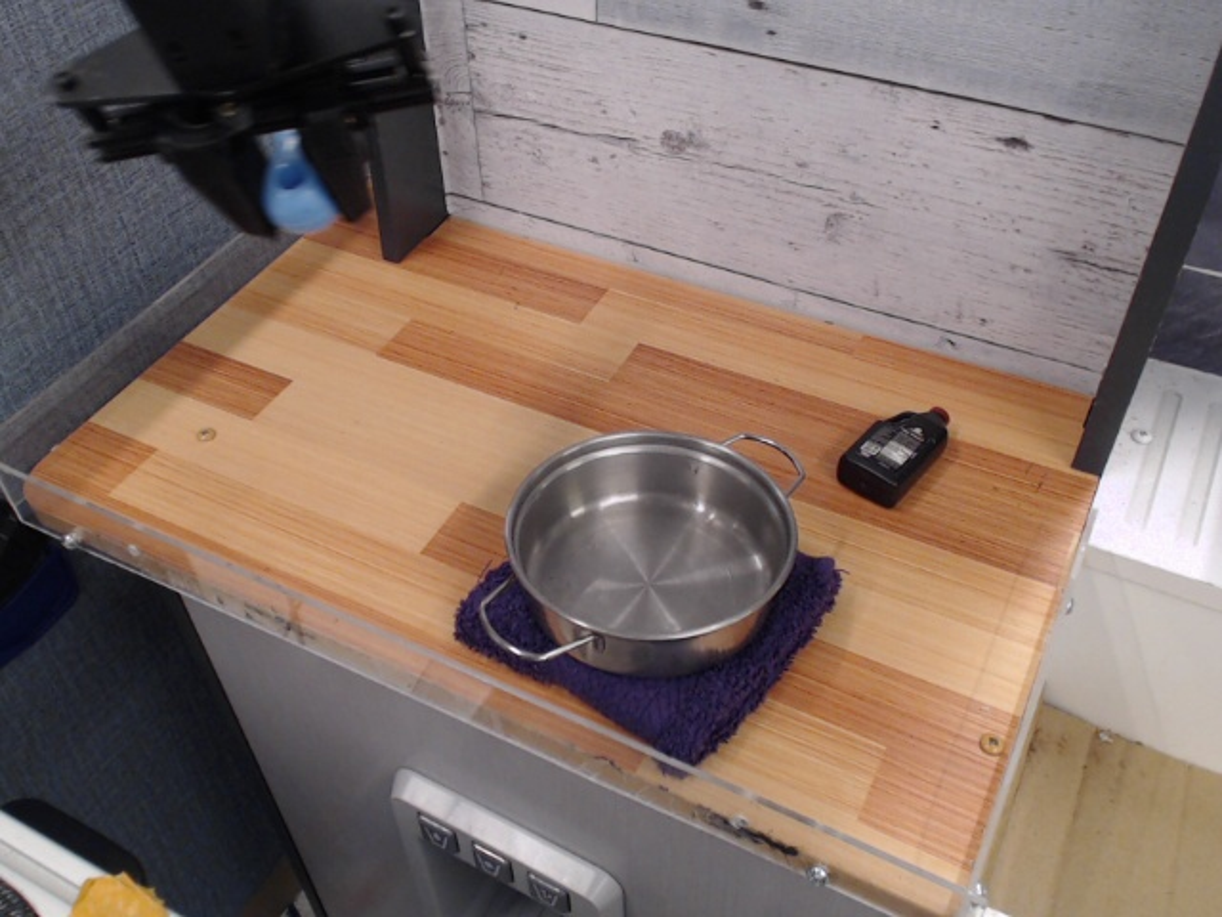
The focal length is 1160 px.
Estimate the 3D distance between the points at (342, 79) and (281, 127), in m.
0.025
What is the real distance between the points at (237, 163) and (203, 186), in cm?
1.3
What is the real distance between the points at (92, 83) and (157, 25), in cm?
3.9
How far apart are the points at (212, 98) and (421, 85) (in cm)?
5.7
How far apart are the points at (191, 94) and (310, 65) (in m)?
0.033
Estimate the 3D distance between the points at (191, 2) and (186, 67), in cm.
2.3
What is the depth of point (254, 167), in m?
0.365
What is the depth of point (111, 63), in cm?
32.1
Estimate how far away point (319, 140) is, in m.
0.331
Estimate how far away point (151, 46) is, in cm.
29.8
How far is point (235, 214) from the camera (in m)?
0.358
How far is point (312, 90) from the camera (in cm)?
32.6
